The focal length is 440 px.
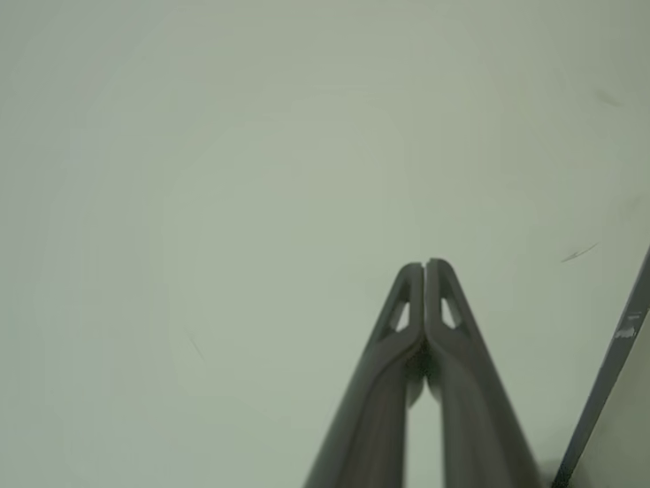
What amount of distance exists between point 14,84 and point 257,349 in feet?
1.508

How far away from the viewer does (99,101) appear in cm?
52.4

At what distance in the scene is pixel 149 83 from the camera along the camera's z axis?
0.510 meters

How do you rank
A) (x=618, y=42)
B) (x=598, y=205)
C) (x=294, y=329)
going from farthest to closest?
(x=294, y=329)
(x=598, y=205)
(x=618, y=42)

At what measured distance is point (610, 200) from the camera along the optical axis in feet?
1.900

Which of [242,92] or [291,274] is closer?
[242,92]

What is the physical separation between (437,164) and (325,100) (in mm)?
161

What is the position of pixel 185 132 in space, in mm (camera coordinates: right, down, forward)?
(-156, -129, 543)

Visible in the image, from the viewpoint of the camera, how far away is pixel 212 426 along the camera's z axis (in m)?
0.831

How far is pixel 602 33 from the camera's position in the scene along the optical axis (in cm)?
44.1

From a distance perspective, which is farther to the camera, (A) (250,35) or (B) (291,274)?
(B) (291,274)

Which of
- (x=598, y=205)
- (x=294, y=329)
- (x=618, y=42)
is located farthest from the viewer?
(x=294, y=329)

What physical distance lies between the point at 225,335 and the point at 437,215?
1.254 feet

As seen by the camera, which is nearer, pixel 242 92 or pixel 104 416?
pixel 242 92

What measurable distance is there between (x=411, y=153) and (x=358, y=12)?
17.2 cm

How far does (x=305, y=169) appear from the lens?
565mm

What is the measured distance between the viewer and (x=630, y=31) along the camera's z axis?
0.438 metres

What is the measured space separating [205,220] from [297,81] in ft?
0.751

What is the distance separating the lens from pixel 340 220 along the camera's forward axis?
2.010 ft

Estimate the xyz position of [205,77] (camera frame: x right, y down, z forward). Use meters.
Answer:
(-0.123, -0.179, 0.502)

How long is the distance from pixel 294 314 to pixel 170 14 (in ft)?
1.415

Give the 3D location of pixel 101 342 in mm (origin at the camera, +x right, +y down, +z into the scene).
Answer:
(-341, 153, 741)

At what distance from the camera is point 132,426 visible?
0.839 meters
